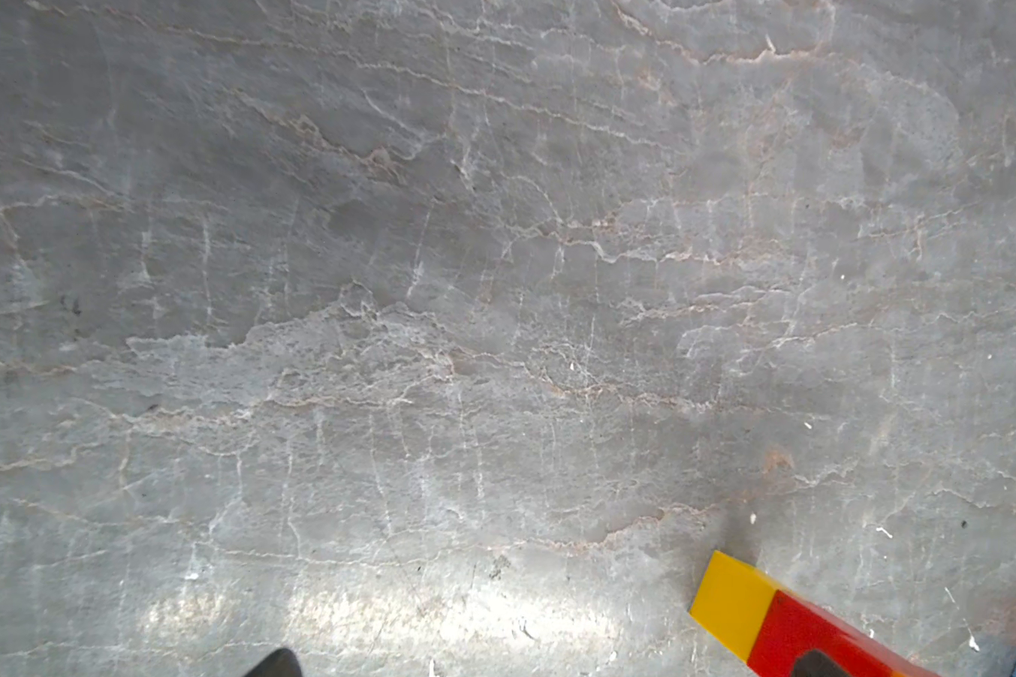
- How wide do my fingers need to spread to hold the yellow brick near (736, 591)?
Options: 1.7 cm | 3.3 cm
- 3.3 cm
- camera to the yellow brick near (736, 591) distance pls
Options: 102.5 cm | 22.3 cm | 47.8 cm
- 22.3 cm
